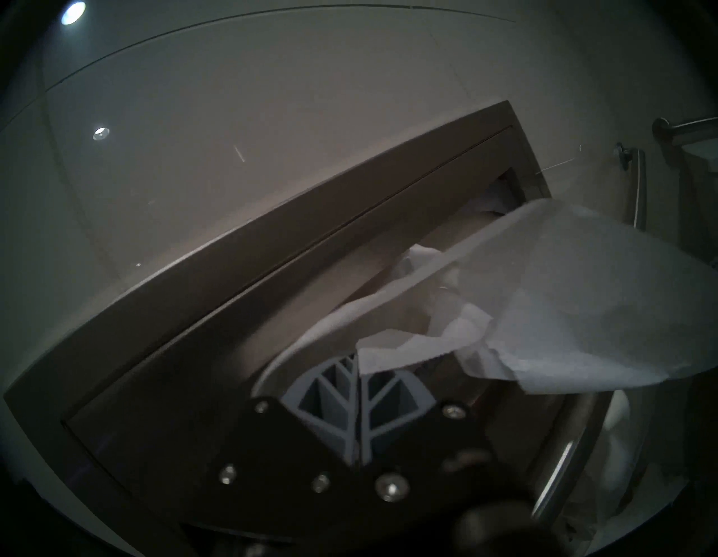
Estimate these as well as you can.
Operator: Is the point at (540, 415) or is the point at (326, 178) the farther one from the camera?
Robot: point at (540, 415)
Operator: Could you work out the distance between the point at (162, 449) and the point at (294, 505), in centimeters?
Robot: 9.0
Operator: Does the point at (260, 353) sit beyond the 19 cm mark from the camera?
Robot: No
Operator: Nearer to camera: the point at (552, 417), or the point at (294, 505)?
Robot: point at (294, 505)
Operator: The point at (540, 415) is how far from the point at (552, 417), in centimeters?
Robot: 1.4
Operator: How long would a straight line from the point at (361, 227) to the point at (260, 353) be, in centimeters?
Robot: 8.6
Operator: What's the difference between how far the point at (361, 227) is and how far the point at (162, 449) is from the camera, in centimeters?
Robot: 5.8
